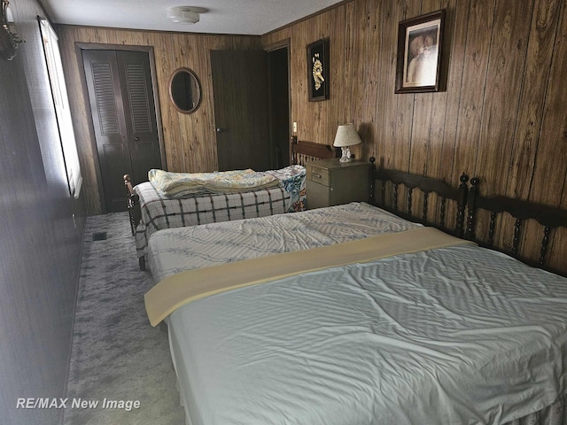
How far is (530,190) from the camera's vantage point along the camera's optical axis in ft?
6.75

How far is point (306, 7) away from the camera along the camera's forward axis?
12.3 ft

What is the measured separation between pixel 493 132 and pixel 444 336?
4.66ft

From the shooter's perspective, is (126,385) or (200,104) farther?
(200,104)

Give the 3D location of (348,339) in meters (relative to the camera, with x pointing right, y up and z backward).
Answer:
(0.24, -0.47, -1.36)

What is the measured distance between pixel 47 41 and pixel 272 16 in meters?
2.28

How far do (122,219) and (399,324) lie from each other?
167 inches

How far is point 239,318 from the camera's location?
150 cm

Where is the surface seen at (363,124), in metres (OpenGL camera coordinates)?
(0.74, 0.81, -3.42)

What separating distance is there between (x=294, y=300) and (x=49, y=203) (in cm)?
158

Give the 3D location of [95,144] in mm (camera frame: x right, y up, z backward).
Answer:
(-2487, 895, -4891)

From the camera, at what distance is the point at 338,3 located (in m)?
3.50

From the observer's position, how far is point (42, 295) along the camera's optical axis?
1665mm

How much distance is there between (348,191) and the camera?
329cm

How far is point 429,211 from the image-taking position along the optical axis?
2.79 meters

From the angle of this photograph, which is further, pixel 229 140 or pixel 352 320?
pixel 229 140

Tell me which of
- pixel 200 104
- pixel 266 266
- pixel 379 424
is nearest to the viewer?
pixel 379 424

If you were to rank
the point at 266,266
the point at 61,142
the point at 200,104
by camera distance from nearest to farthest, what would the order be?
the point at 266,266, the point at 61,142, the point at 200,104

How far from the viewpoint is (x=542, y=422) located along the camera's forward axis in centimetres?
142

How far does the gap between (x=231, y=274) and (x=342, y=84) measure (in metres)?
2.53

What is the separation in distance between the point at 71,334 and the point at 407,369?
208 cm

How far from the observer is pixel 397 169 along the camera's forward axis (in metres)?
3.07

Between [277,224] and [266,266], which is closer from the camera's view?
[266,266]
